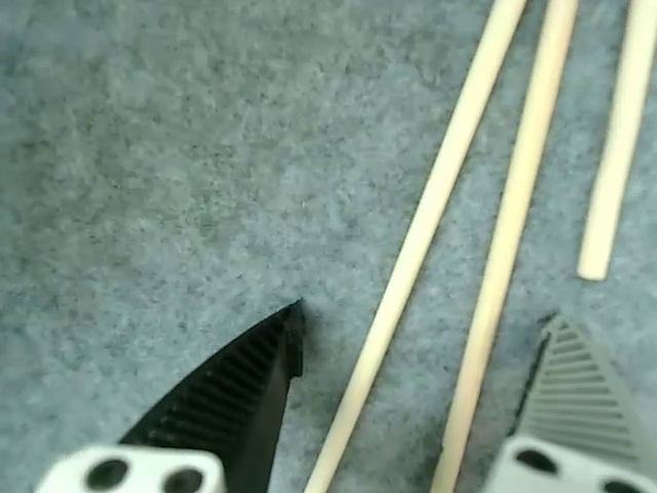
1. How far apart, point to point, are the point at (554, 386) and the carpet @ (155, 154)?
around 9.9 cm
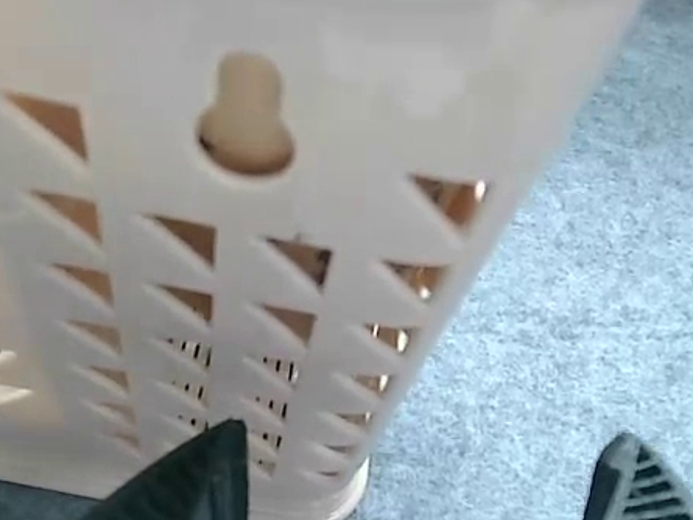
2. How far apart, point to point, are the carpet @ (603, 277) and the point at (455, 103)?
around 20.1 cm
